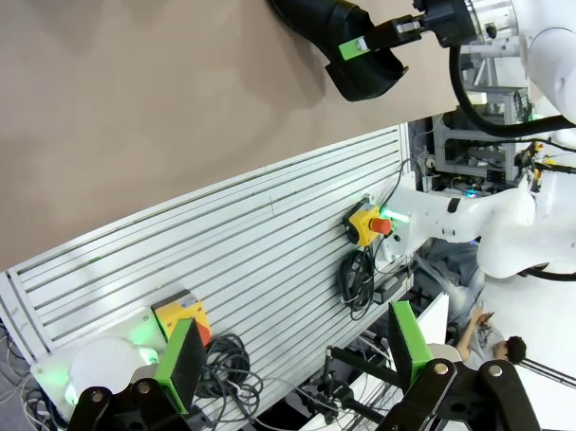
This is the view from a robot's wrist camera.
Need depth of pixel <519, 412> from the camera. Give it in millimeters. 75 millimeters
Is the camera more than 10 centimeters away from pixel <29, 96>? Yes
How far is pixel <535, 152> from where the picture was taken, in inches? 90.8 inches
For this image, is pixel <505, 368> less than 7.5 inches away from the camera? Yes
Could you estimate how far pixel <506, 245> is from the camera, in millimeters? 643 millimeters
